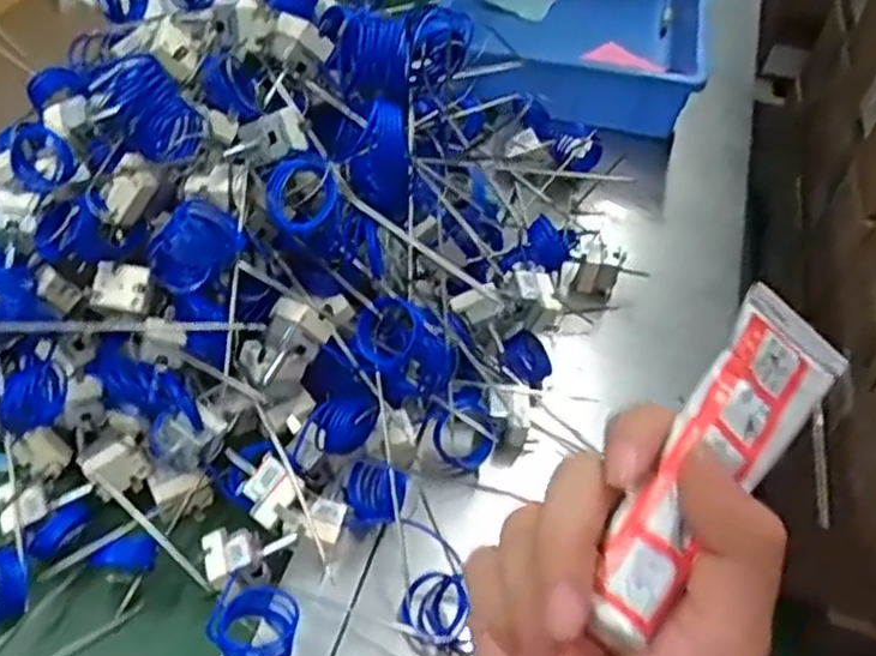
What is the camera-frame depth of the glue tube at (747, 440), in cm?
22.3
